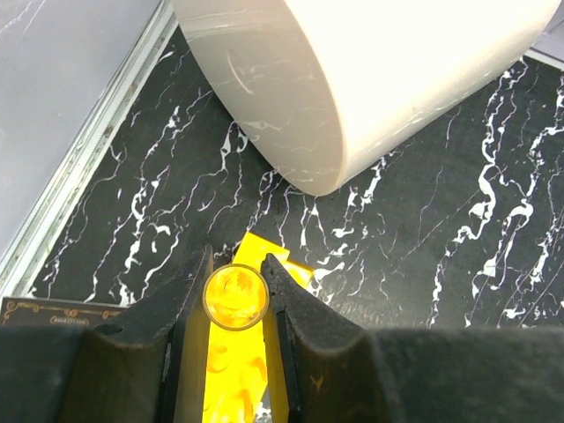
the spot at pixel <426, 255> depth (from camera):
410 millimeters
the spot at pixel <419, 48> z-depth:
204 millimeters
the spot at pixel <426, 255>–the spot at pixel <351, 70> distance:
274 millimeters
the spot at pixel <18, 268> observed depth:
377 millimeters
